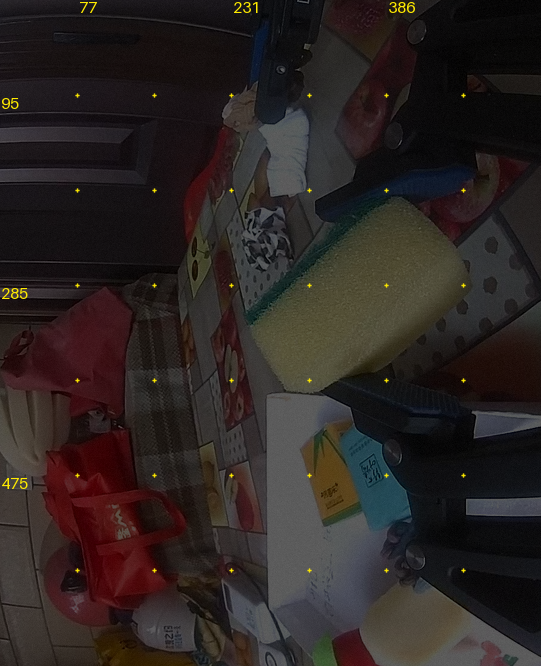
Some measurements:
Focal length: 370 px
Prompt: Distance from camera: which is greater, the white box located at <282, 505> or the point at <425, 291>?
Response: The white box located at <282, 505> is farther.

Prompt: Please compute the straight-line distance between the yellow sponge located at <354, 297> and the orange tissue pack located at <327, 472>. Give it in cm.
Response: approx 19.9 cm

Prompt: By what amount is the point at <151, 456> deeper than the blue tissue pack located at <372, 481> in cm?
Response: Around 53.3 cm deeper.

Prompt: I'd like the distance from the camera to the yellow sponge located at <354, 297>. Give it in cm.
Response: I'd say 9.5 cm.

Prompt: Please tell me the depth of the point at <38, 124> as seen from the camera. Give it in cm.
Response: That's 60.6 cm.

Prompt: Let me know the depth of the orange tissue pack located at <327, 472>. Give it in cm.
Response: It's 25.8 cm away.

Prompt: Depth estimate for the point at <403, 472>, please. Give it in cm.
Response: 7.7 cm, roughly.

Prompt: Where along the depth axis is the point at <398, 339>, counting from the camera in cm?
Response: Estimated at 9.9 cm.

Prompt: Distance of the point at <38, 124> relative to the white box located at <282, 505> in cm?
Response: Estimated: 87.1 cm.

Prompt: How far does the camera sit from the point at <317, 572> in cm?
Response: 30.7 cm from the camera.

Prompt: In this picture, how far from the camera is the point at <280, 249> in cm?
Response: The camera is 35.2 cm from the point at <280, 249>.

